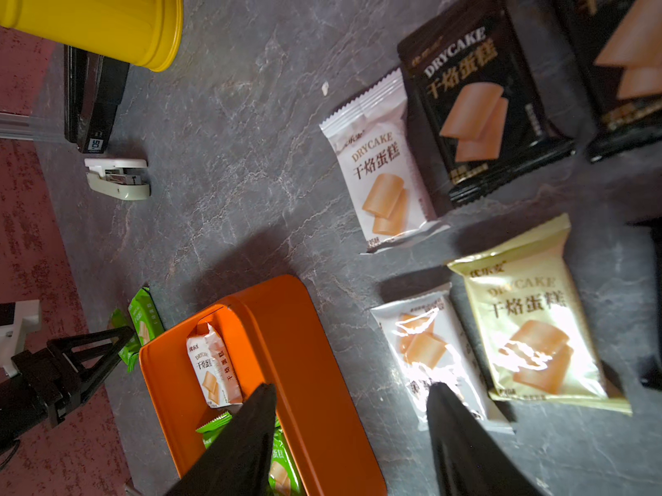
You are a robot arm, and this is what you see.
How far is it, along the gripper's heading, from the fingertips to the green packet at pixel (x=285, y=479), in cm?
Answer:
Around 7.2 centimetres forward.
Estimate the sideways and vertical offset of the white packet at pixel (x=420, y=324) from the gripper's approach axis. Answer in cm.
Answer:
Shift 4.1 centimetres right and 2.2 centimetres down.
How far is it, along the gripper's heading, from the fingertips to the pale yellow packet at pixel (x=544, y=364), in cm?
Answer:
Around 3.1 centimetres forward.
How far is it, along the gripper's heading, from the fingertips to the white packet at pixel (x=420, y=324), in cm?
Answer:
Around 6.1 centimetres forward.
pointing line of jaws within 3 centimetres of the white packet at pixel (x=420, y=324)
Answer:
nope
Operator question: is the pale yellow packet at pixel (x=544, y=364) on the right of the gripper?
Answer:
yep
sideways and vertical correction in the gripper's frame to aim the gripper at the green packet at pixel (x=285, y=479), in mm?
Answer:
Shift 57 millimetres left and 200 millimetres down.
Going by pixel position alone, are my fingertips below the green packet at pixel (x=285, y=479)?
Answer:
Nope.
